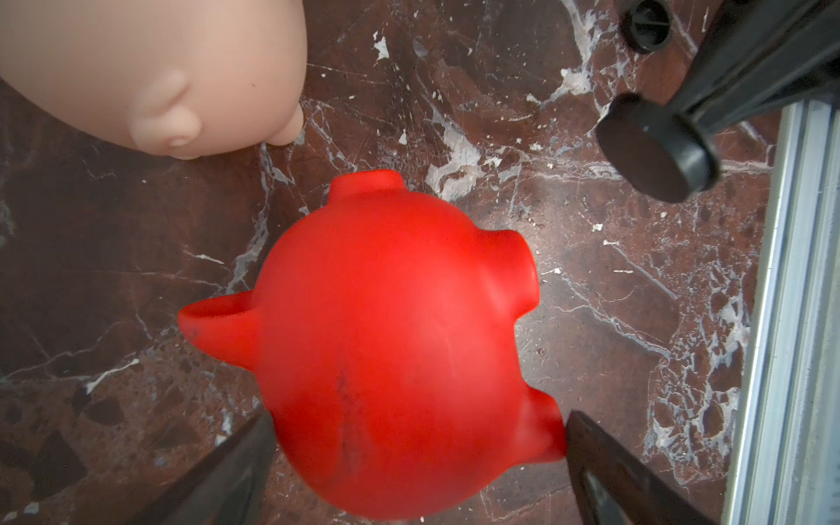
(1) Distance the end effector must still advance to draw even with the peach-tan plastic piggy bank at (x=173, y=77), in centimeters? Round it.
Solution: Approximately 4 cm.
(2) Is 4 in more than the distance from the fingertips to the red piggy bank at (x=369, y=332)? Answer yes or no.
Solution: yes
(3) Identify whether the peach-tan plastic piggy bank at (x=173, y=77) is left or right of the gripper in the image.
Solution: Left.
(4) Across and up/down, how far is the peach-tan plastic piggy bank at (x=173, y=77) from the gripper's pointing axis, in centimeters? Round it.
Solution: Left: 7 cm and up: 9 cm.
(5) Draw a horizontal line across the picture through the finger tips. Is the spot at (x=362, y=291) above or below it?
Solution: Above.
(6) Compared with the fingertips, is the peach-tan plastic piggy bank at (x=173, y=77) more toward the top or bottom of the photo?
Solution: Top.
